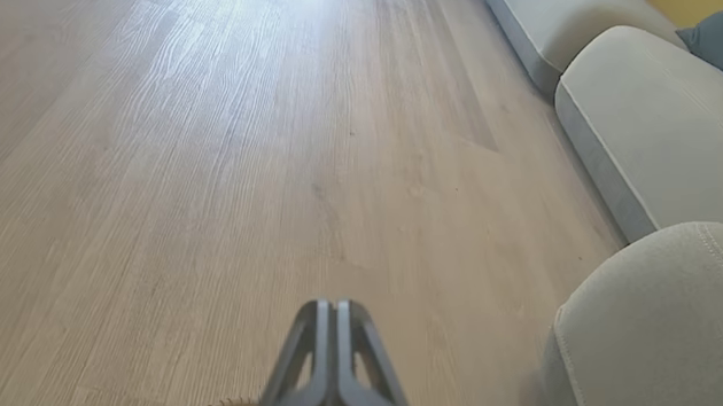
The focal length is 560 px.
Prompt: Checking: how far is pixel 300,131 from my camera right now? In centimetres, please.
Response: 105.9 centimetres.

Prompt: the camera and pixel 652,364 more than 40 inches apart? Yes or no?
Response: No.

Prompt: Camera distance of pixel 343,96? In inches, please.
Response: 49.3 inches.

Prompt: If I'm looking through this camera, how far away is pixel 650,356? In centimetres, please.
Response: 59.4 centimetres.

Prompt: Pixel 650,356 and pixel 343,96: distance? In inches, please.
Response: 33.1 inches.

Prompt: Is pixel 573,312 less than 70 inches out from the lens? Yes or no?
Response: Yes.

